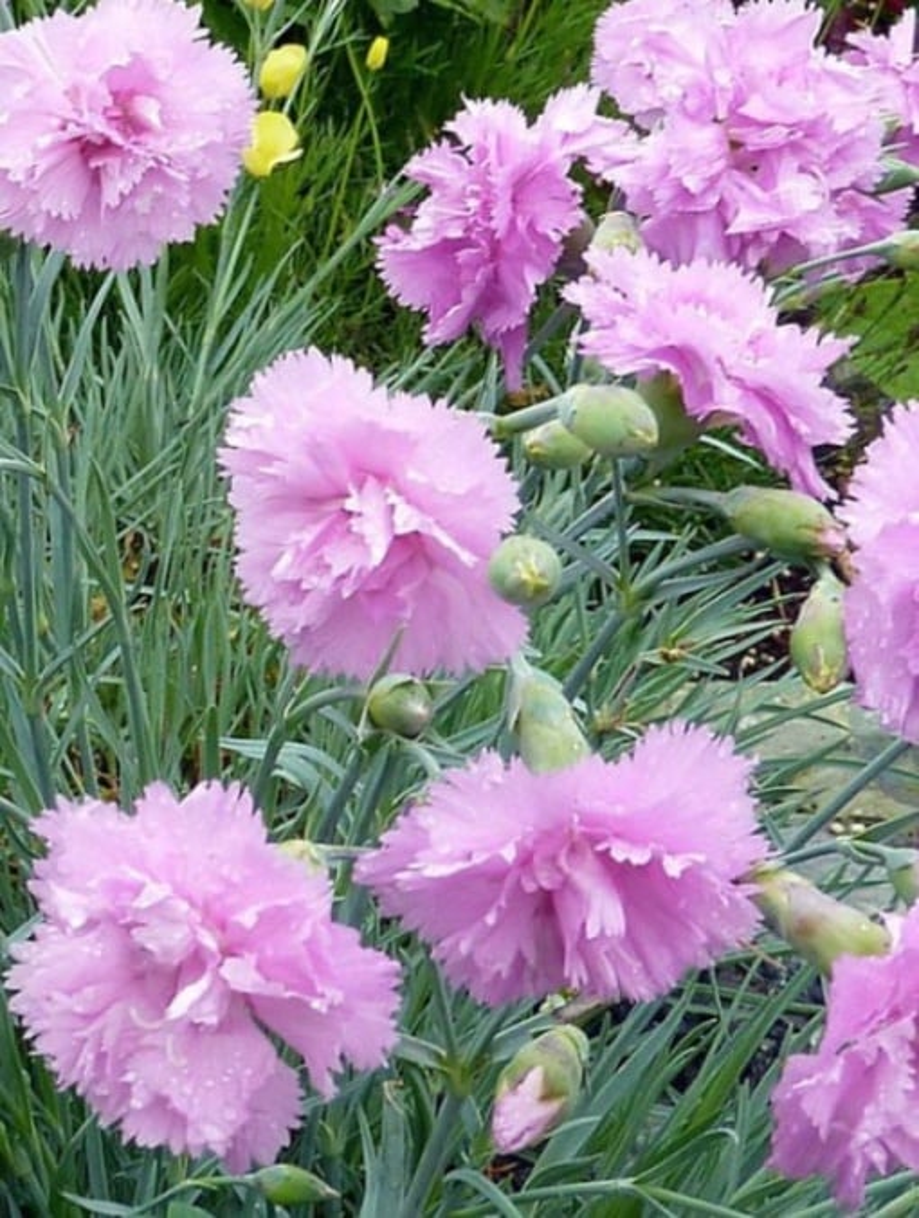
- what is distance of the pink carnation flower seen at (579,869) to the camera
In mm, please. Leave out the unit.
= 309
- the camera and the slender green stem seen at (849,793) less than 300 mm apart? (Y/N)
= N
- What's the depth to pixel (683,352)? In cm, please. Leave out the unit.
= 34.8
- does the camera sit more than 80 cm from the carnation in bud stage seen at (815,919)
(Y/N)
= N
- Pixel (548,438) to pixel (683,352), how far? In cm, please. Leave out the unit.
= 2.0
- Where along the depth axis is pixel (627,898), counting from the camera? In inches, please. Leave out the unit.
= 12.4
